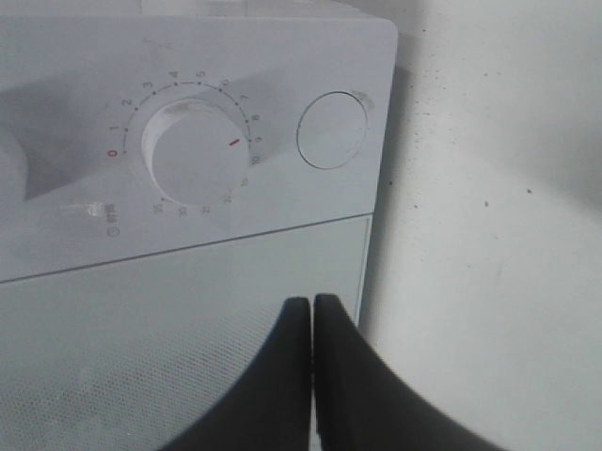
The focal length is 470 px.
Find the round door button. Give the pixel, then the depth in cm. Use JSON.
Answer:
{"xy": [331, 129], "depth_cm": 20.3}

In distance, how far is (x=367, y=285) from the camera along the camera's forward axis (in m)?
0.286

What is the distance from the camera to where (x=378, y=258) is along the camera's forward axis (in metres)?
0.273

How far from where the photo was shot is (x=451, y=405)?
0.232 metres

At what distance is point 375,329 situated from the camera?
0.286 m

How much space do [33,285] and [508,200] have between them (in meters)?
0.184

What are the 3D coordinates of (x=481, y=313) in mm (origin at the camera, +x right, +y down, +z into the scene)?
(78, 46, 205)

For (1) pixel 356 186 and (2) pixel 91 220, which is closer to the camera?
(2) pixel 91 220

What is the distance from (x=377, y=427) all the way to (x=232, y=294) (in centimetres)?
16.1

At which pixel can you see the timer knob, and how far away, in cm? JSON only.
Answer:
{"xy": [193, 151], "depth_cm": 16.6}

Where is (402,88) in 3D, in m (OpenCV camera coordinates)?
(0.049, -0.058, 0.231)

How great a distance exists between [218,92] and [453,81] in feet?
0.322

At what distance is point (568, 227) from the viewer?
6.27 inches

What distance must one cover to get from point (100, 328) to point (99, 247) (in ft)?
0.131

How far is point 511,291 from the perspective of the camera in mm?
187

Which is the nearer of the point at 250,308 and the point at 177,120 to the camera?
the point at 177,120

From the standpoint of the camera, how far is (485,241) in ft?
0.638

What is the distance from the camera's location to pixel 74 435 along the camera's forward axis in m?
0.221

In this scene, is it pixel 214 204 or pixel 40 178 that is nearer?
pixel 40 178
